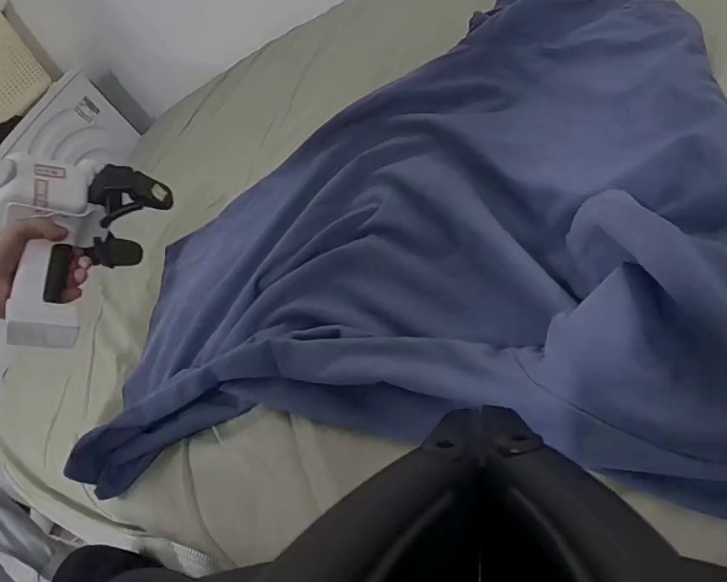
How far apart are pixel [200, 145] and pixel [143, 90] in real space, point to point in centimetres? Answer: Roughly 93.5 cm
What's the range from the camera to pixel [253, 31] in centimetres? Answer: Roughly 126.3 cm
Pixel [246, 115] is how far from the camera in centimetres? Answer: Roughly 81.1 cm
